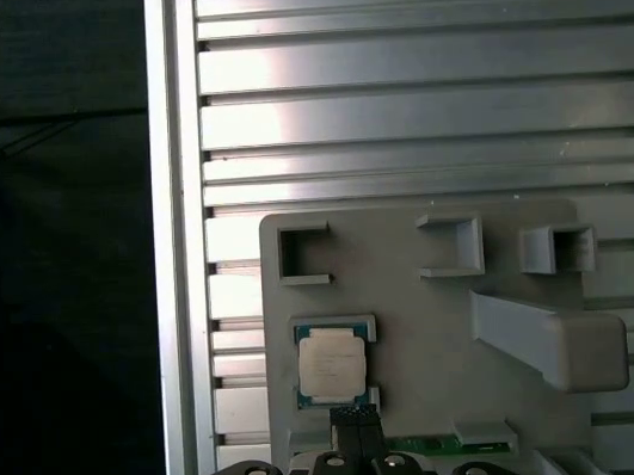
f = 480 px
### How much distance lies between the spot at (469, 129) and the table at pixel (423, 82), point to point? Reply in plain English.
Straight line: 4.7 cm.

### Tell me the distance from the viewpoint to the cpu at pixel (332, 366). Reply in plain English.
The cpu at pixel (332, 366) sits about 30.6 cm away.

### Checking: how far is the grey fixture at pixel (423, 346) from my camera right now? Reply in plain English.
32.0 cm, roughly.

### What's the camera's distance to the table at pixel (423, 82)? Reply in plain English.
I'd say 33.4 cm.

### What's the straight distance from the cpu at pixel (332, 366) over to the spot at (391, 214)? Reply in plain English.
Estimated: 10.9 cm.

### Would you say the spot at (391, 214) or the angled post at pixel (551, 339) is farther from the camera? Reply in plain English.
The spot at (391, 214) is the more distant one.

